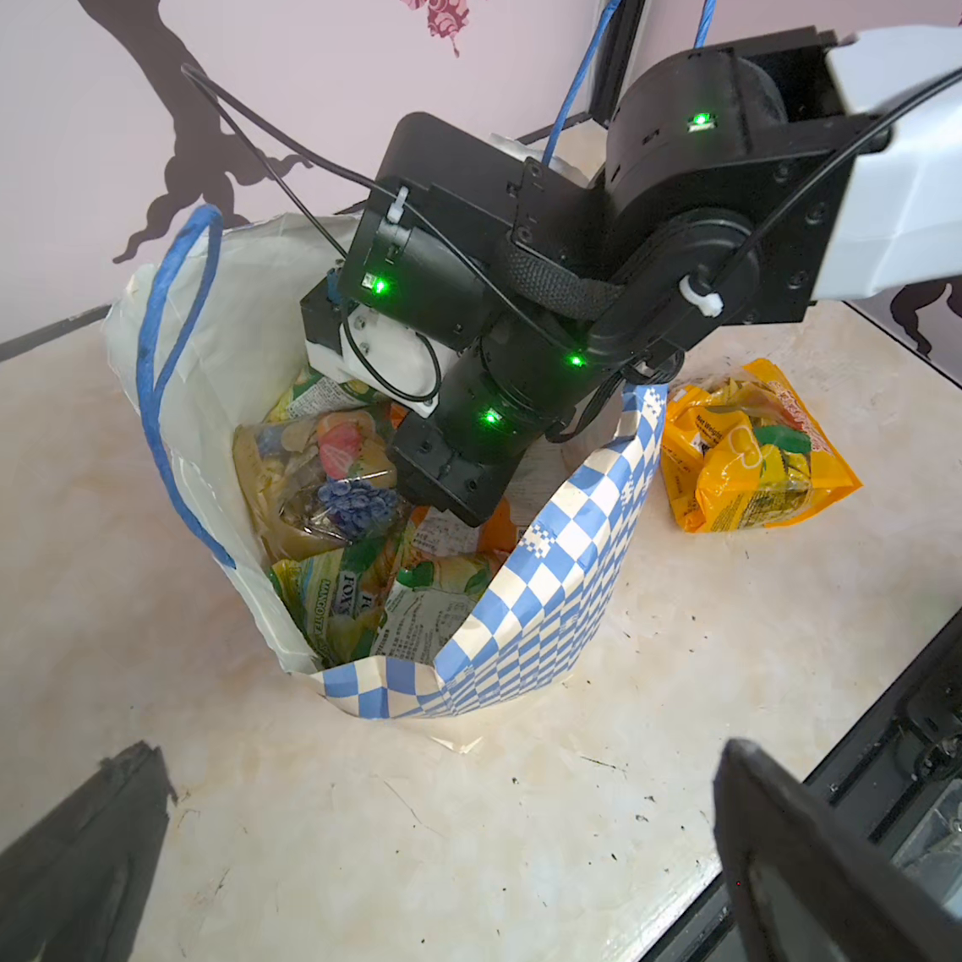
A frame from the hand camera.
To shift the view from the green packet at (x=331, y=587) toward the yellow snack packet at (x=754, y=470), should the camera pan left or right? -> right
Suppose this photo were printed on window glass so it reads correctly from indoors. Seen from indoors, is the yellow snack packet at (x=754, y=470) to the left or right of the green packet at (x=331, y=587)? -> right
